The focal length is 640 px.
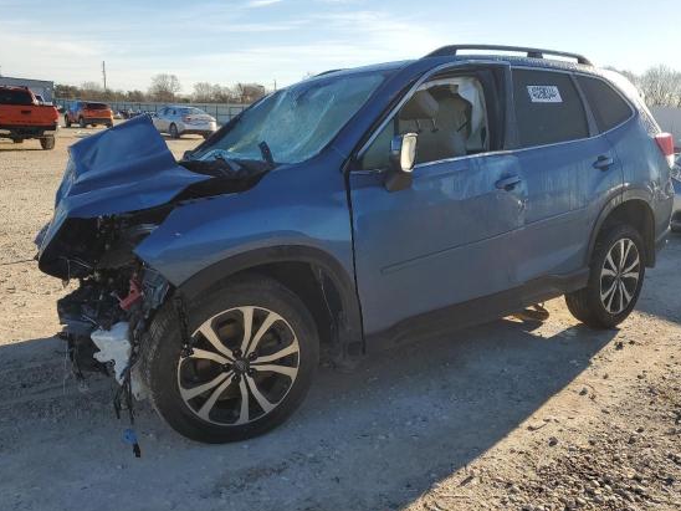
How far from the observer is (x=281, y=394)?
134 inches

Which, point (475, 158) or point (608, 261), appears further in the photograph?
point (608, 261)

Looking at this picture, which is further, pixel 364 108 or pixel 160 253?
pixel 364 108

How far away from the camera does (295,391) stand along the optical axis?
135 inches

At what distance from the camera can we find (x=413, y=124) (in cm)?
381

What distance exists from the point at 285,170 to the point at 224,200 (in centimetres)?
39

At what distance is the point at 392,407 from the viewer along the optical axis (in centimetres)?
375

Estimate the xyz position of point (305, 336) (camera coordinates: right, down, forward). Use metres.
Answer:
(-0.19, 0.43, 3.39)

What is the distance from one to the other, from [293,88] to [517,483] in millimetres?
3011

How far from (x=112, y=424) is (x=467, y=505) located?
76.4 inches

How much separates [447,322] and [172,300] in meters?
1.64

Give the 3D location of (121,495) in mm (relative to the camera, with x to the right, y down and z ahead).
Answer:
(-983, 1075, 2892)

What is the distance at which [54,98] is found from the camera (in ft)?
263

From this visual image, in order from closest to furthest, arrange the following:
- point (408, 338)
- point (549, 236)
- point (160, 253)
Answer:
point (160, 253)
point (408, 338)
point (549, 236)

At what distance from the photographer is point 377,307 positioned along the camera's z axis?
351cm

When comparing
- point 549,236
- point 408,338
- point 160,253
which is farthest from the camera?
point 549,236

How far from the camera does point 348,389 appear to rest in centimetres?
398

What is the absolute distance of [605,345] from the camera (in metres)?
4.75

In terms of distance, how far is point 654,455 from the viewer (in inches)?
127

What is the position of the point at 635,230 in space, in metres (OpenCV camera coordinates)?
(2.29, -0.19, 4.93)

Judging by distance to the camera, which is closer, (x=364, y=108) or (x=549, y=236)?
(x=364, y=108)

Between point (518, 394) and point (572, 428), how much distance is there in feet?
1.54

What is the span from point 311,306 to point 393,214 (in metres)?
0.69
